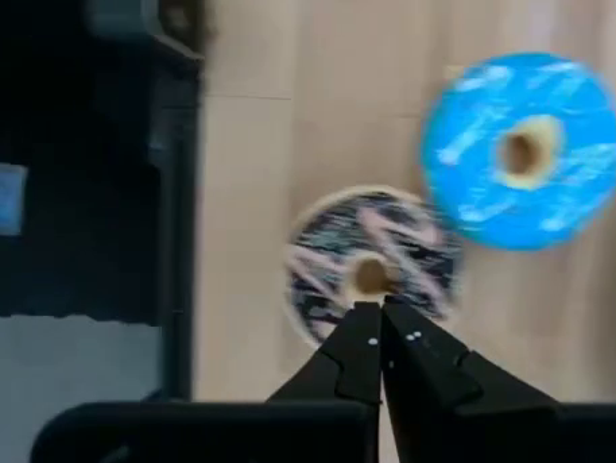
The estimated depth of the spot at pixel (276,378) from the camera is 224 millimetres.
Checking the chocolate sprinkled donut seen at (370,267) against the spot at pixel (231,134), the one with less depth is the chocolate sprinkled donut seen at (370,267).
The distance separating the chocolate sprinkled donut seen at (370,267) and the spot at pixel (276,378) is roughly 87 millimetres.
The direct distance between the spot at pixel (303,288) and the spot at pixel (267,105) works out to 87 millimetres.
